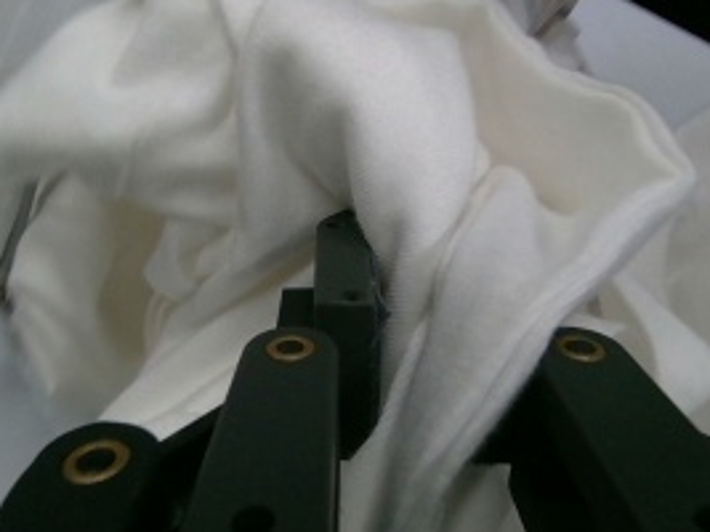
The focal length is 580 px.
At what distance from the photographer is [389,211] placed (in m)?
0.088

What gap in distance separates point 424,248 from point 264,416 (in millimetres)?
36

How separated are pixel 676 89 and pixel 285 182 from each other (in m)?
0.327

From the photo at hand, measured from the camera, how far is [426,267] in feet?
0.282

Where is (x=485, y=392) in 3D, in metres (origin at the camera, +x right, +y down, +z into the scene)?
(0.017, 0.016, 0.075)

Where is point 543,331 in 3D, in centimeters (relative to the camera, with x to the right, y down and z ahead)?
(2.5, 0.9, 7.8)

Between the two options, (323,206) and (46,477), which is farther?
(323,206)

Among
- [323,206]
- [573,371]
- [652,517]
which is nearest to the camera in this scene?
[652,517]

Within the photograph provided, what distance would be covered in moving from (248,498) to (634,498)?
0.111ft

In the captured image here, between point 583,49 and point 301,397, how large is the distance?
0.340m

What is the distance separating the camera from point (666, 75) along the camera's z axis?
34.3 centimetres

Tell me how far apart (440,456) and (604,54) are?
335mm

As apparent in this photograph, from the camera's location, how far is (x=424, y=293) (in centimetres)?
8.6

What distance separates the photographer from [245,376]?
0.067m

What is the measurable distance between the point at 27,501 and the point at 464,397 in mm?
50

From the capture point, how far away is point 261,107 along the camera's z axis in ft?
0.311

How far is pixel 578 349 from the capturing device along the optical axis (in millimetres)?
77

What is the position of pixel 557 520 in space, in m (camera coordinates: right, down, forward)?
(0.023, 0.029, 0.068)

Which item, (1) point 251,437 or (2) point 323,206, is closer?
(1) point 251,437

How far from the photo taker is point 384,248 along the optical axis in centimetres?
8.9

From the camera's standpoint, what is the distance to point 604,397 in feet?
0.213

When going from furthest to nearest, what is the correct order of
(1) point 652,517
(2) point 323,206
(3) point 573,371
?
(2) point 323,206, (3) point 573,371, (1) point 652,517
